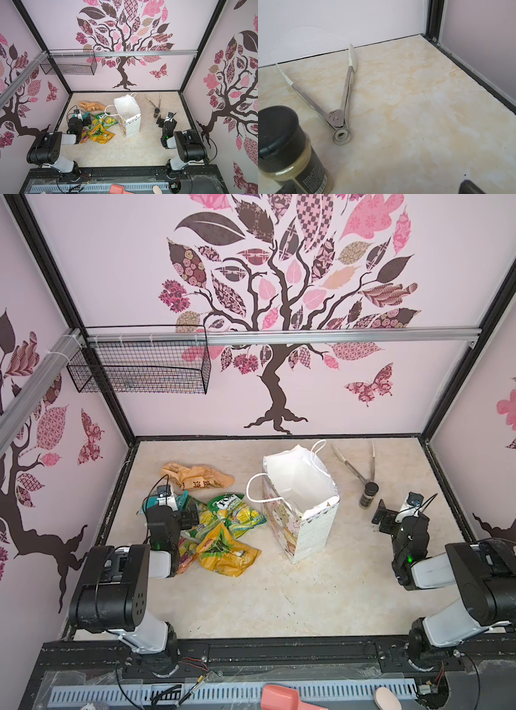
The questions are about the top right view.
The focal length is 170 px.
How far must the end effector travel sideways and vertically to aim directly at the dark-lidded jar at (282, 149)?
Left 0.062m, then up 0.006m.
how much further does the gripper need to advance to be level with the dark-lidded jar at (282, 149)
0.024m.
